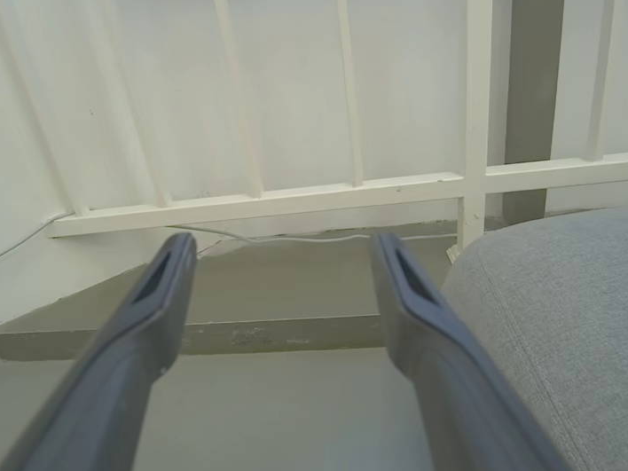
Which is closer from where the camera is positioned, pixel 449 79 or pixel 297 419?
pixel 297 419

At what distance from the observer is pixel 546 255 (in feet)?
1.366

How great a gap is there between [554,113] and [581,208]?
0.770 ft

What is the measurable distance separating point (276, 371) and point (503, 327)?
49.3 cm

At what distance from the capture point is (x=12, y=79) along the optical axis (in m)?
0.752

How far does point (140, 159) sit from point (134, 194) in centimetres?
8.7

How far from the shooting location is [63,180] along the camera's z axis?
2.779 feet

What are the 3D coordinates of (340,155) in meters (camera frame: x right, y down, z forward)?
(0.061, -0.192, 1.045)

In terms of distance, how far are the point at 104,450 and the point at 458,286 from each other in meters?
0.452

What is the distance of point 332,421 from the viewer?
683 mm

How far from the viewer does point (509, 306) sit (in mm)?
389

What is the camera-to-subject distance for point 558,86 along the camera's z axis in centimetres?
91.9

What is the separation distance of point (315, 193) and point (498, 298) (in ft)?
1.531

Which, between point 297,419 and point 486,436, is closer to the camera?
point 486,436

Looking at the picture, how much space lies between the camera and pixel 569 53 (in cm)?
88.4

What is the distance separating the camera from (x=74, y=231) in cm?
87.5

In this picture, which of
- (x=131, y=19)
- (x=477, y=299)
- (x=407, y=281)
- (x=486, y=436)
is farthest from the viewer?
(x=131, y=19)

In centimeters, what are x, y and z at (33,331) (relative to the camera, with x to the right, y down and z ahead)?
(-58.0, 20.1, 84.2)

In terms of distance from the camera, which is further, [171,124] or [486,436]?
[171,124]

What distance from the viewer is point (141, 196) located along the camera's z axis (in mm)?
991

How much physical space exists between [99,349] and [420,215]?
3.342ft

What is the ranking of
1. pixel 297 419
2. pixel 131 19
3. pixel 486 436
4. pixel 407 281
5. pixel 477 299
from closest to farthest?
pixel 486 436 → pixel 407 281 → pixel 477 299 → pixel 297 419 → pixel 131 19

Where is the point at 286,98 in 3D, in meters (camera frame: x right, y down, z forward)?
(-0.065, -0.317, 0.987)
